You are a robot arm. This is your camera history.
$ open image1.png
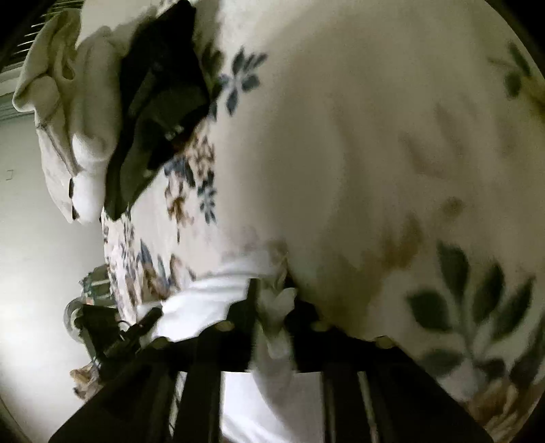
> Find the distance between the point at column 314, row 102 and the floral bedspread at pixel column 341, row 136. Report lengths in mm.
28 millimeters
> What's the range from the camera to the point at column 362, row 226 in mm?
98 millimeters
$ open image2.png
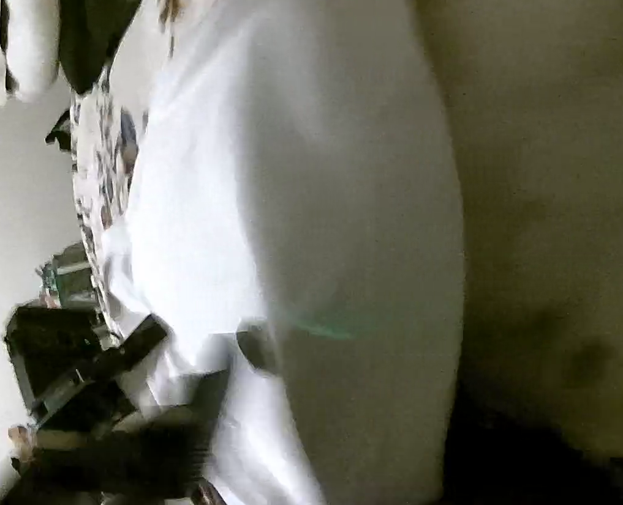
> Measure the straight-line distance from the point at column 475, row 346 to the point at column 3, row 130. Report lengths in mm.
2323 millimeters
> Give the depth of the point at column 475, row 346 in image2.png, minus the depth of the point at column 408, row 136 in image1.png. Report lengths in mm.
28 millimeters
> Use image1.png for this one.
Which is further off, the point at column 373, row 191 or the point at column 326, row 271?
the point at column 326, row 271
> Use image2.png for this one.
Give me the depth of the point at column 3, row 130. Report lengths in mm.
1503 millimeters
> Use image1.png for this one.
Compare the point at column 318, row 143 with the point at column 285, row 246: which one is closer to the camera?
the point at column 318, row 143
